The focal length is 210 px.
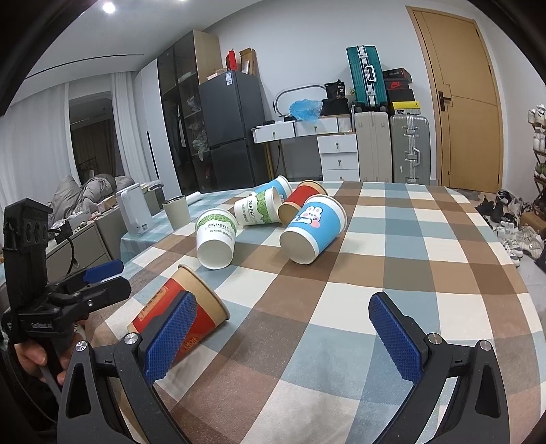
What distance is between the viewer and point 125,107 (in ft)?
6.883

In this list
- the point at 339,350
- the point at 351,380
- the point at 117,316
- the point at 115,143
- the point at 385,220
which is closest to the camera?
the point at 351,380

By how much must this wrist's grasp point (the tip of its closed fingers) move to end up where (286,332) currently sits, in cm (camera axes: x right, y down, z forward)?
(0.3, 5.6, 5.7)

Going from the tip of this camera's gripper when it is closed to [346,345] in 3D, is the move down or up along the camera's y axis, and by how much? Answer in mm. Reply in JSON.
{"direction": "down", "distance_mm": 60}

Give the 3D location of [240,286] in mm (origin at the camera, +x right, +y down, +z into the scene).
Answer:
(-53, 64, 259)

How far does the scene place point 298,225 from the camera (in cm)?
26.4

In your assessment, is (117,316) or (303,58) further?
(303,58)

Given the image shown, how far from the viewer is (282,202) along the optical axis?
465 millimetres

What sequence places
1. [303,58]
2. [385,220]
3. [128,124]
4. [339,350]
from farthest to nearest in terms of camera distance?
[128,124] > [303,58] > [385,220] > [339,350]

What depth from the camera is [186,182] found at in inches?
107.45

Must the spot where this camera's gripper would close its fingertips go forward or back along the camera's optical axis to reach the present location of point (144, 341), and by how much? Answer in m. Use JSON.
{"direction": "back", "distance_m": 0.073}

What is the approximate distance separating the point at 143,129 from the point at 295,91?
2429 mm

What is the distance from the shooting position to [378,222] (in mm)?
354

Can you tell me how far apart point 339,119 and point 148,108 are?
2797 mm

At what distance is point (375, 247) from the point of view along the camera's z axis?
0.285 metres

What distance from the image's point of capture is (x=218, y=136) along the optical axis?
204.7 cm

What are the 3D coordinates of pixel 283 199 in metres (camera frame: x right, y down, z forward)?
(0.003, -0.081, 0.463)

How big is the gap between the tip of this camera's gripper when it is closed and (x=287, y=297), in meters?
0.105

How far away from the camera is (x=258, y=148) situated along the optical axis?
2140 millimetres

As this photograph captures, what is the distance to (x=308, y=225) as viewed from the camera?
0.863 ft

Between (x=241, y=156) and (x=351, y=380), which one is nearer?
(x=351, y=380)

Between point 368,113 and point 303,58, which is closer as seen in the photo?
point 368,113

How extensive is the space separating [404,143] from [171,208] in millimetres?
1780

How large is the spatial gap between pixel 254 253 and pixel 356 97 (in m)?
1.864

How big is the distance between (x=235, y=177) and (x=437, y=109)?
2385 mm

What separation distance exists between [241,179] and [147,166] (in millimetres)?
1895

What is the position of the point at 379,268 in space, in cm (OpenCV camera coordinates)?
(12.4, 4.1, 24.3)
